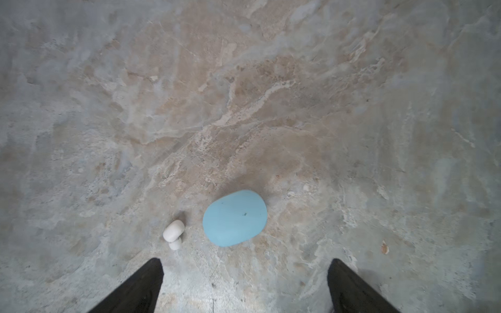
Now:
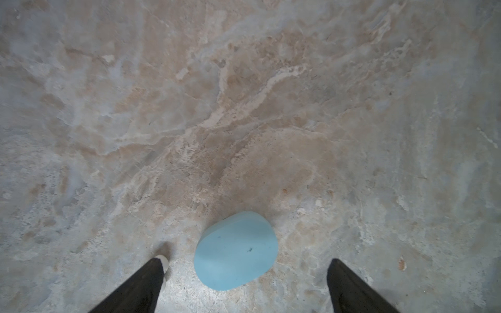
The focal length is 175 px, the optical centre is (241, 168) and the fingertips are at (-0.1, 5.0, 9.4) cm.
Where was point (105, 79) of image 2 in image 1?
[150, 92]
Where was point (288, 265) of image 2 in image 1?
[279, 238]
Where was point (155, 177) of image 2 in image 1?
[179, 161]
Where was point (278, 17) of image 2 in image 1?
[274, 46]
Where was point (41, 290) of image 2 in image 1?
[94, 241]
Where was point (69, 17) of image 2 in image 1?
[131, 52]
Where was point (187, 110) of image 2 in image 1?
[205, 113]
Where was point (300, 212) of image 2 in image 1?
[290, 195]
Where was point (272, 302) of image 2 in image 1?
[265, 270]
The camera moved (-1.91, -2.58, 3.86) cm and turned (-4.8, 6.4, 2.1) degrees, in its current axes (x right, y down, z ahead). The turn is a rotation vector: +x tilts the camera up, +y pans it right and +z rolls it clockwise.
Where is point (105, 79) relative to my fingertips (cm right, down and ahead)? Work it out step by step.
Same point in image 1: (150, 92)
Lens distortion: small, but non-square pixels can throw off triangulation
Depth ≈ 13.2 cm
Right of the camera ≈ -10.2 cm
Down from the camera ≈ -6.3 cm
Offset = (right, down, depth) - fingertips = (-10.2, -6.3, 13.2) - (-0.1, 5.0, 9.4) = (-10.1, -11.3, 3.8) cm
If I closed now, would that point be between the fingertips? no
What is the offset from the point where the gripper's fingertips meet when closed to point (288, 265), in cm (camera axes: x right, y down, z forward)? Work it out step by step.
Same point in image 1: (279, 238)
Lens distortion: small
Without the rotation = (279, 238) rotated by (4.8, -6.4, -2.1) degrees = (260, 219)
Shift in y = 219 - 265 = -46 px
Pixels from centre = 219 - 168 = 51 px
Depth = (focal length · move down - pixels from centre · move ahead) / shift = (175 · (-2.58) - 51 · 3.86) / (-46) = (-451.5 - 196.86) / (-46) = -648.36 / (-46) = 14.1 cm
Right of the camera ≈ 3.8 cm
Down from the camera ≈ 7.2 cm
Offset = (right, down, depth) - fingertips = (3.8, 7.2, 14.1) - (-0.1, 5.0, 9.4) = (3.9, 2.2, 4.7) cm
If I closed now, would that point be between the fingertips? no
